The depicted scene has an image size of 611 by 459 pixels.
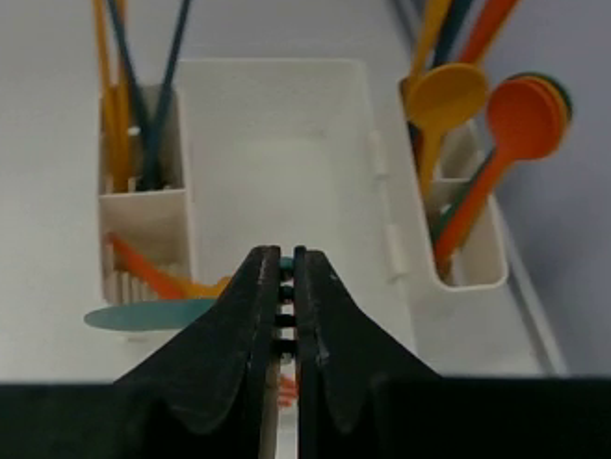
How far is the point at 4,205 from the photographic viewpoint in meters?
0.472

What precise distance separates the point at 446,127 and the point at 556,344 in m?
0.244

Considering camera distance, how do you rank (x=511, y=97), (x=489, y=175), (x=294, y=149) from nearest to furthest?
(x=511, y=97) → (x=489, y=175) → (x=294, y=149)

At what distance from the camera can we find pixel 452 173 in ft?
1.383

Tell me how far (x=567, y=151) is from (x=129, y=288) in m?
0.328

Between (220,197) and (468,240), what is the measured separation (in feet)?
0.572

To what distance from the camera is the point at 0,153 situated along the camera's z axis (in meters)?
0.483

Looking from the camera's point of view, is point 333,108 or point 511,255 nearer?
point 333,108

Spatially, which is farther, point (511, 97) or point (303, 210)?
point (303, 210)

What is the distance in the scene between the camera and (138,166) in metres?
0.411

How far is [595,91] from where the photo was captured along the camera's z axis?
0.485 meters

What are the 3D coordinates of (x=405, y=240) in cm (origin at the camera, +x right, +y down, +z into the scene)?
(5.4, 0.5, 40.3)

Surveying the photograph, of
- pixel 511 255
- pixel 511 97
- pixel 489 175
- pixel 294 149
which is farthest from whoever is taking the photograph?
pixel 511 255

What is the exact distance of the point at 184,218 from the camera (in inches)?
14.83

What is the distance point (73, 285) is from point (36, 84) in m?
0.149

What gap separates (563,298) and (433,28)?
268 mm

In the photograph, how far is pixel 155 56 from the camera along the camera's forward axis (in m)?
0.533

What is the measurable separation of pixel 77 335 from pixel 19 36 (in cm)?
22.3

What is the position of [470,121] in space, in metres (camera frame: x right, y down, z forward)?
(0.093, -0.061, 0.413)

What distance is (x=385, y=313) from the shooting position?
1.433ft

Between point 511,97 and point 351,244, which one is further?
point 351,244

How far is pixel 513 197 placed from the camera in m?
0.591

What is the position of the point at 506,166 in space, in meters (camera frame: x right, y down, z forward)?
(0.105, -0.034, 0.386)
